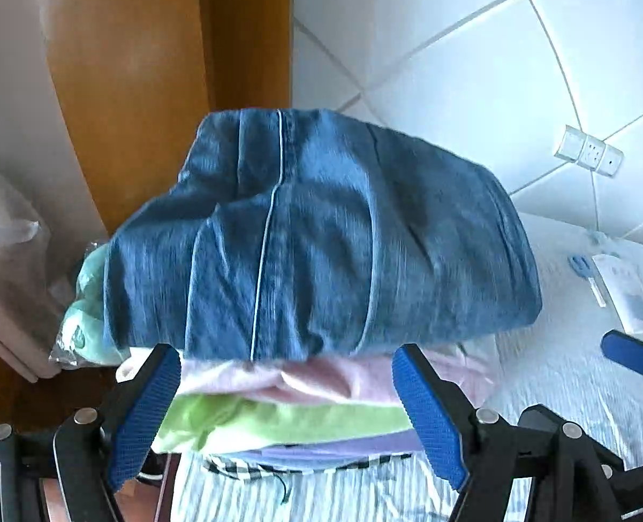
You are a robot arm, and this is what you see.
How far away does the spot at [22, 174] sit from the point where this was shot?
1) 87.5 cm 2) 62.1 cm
2)
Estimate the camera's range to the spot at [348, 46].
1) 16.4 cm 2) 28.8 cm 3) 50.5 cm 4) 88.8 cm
3)
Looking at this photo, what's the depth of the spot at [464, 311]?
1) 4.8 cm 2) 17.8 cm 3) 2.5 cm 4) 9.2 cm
2)
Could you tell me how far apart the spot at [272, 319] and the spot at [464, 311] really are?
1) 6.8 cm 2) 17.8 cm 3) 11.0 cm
3)
